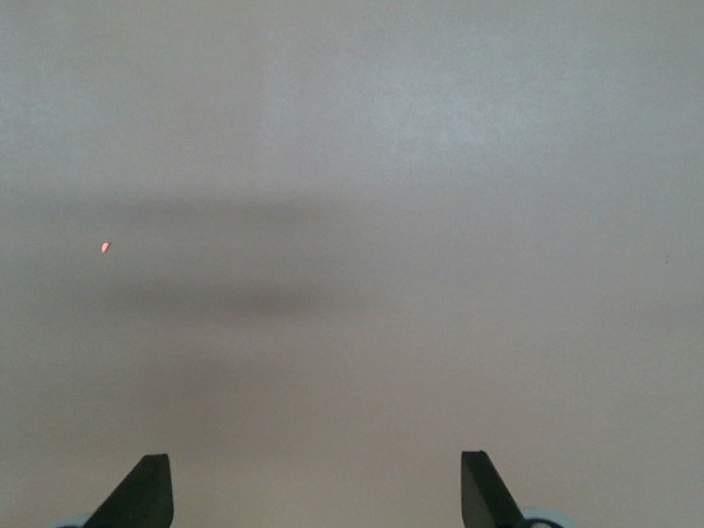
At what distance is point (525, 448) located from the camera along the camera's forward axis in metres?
0.62

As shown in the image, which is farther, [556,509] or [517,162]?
[556,509]

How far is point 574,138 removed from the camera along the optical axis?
0.54 meters

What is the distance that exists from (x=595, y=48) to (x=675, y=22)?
0.271 ft

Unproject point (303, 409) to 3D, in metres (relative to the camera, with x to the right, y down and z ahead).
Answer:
(-0.061, 0.182, 0.611)

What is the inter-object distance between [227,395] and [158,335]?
112 millimetres

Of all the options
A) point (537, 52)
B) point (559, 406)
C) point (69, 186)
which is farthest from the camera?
point (559, 406)

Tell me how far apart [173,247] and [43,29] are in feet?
0.86

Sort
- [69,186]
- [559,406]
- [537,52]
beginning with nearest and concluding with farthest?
1. [537,52]
2. [69,186]
3. [559,406]

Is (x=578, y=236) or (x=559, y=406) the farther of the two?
(x=559, y=406)

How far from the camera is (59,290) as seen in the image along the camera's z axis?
0.58 m

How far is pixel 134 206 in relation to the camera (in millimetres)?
563

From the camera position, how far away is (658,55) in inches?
20.47

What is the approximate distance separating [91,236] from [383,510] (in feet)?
1.66

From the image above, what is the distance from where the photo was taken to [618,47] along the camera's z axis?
519mm

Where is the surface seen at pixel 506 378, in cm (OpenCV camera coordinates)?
(18.8, 14.1, 59.9)

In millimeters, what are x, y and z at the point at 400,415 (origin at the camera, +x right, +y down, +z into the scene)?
(60, 190, 611)

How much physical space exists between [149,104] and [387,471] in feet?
1.72

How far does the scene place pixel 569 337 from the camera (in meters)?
0.59

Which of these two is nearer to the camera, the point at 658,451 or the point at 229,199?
the point at 229,199

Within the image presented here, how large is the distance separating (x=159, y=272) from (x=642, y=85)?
574 mm

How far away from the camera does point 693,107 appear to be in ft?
1.74

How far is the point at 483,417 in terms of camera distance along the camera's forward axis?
610mm
